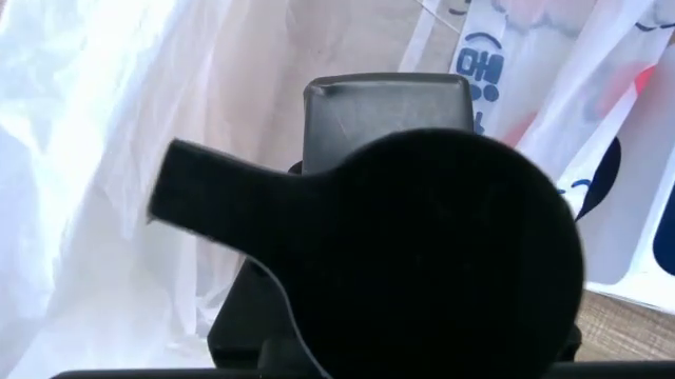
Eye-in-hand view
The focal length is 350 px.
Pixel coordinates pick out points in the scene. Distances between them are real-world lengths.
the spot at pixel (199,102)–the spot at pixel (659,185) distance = 8.7 inches
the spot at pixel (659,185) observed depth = 4.9 inches
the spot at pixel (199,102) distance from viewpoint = 8.1 inches
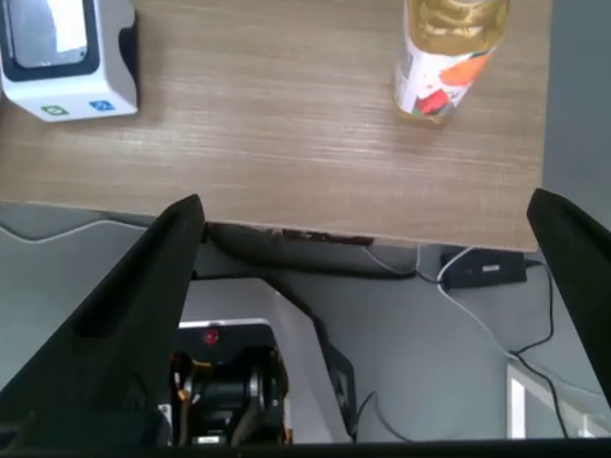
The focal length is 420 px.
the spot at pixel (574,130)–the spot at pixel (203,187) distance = 43.4 inches
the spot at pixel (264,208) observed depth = 15.3 inches
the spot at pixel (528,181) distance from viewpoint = 14.7 inches
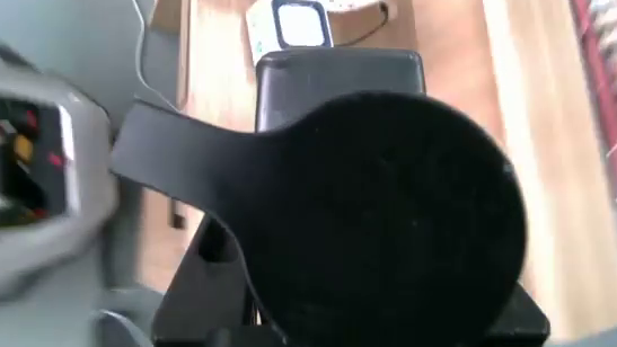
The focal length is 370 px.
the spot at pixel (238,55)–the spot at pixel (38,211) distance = 25.4 inches
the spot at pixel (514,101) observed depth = 17.8 inches
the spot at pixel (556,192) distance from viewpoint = 18.3 inches
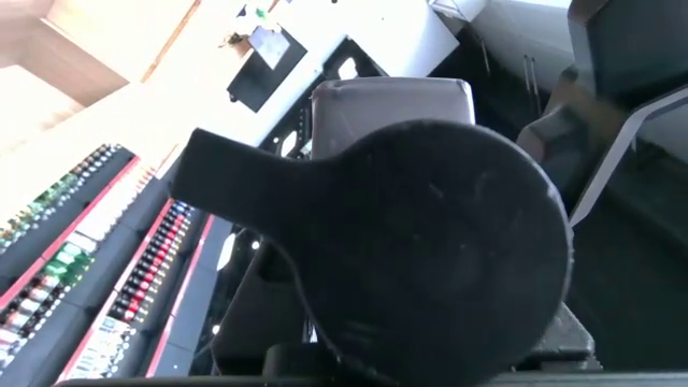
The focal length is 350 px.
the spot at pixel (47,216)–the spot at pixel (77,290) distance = 23.6 inches
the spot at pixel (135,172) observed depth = 121.5 inches
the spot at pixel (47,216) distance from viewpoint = 91.8 inches
